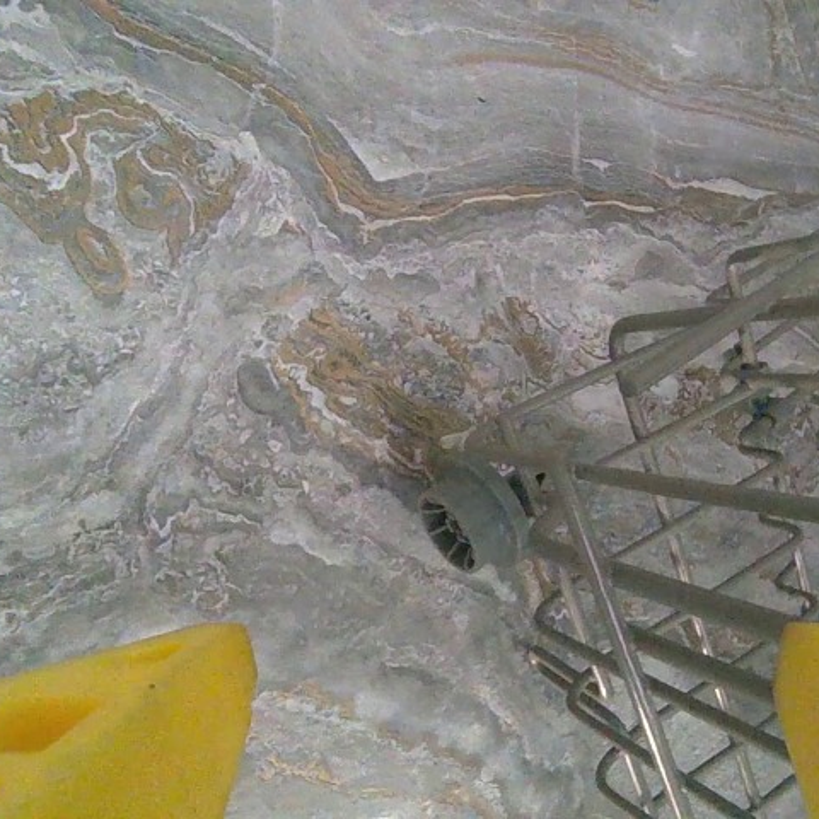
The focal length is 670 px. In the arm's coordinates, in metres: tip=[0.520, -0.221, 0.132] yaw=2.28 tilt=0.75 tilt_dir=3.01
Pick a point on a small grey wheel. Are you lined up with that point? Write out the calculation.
Small grey wheel: pixel (475, 519)
Spot straight below the gripper: (286, 546)
Gap right in the picture ≈ 0.038 m
Gap up in the picture ≈ 0.009 m
Picture right, in the arm's axes = (cos(yaw), sin(yaw)) = (cos(2.28), sin(2.28)) = (-0.651, 0.759)
Picture up, in the arm's axes = (-sin(yaw), cos(yaw)) = (-0.759, -0.651)
Move = gap right · picture right + gap up · picture up = 0.038 · (-0.651, 0.759) + 0.009 · (-0.759, -0.651) = (-0.032, 0.023) m
Target = tip + move = (0.520, -0.221) + (-0.032, 0.023) = (0.488, -0.198) m
Distance to move = √((-0.032)² + 0.023²) = 0.039 m
Lined up (within 0.02 m)? 0.039 ≥ 0.02, so no
